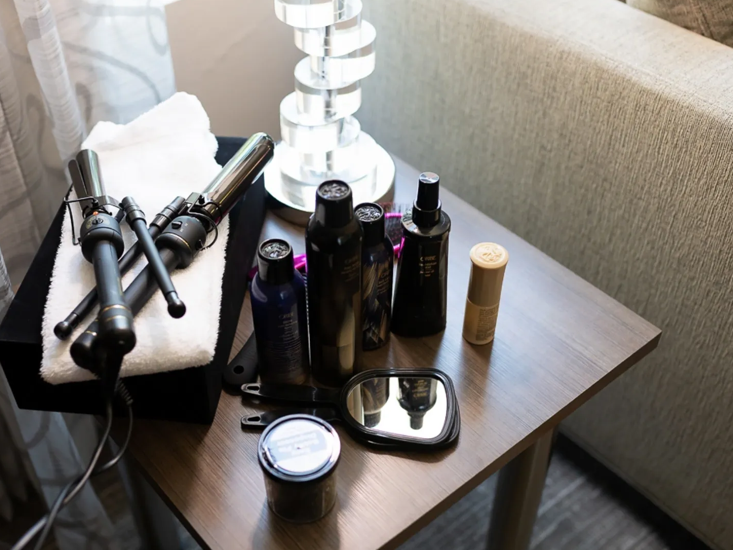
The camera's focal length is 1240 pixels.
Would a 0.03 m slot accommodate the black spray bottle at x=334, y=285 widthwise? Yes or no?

No.

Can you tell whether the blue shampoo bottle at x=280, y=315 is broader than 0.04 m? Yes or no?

Yes.

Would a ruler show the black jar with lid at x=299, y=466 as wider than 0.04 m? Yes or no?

Yes.

